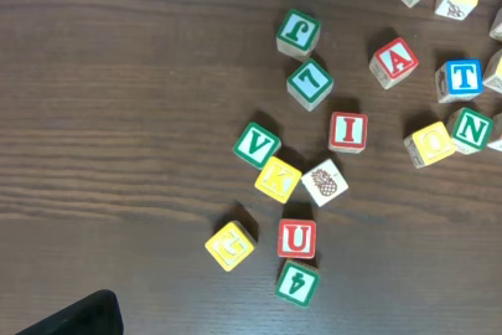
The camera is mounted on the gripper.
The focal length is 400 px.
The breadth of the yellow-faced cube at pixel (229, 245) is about 1.3 inches.
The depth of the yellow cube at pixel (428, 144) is 13.6 inches.
